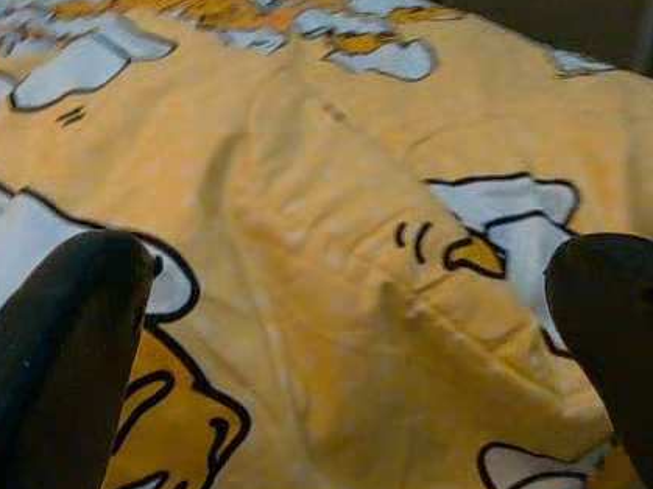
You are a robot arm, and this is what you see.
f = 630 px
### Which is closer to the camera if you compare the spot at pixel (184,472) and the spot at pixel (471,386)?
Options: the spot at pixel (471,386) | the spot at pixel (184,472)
the spot at pixel (184,472)

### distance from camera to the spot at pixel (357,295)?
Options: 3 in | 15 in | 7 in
15 in

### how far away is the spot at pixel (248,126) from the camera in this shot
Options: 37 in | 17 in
17 in

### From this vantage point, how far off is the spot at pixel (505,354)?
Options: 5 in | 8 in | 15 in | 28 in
15 in

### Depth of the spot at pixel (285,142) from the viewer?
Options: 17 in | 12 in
17 in

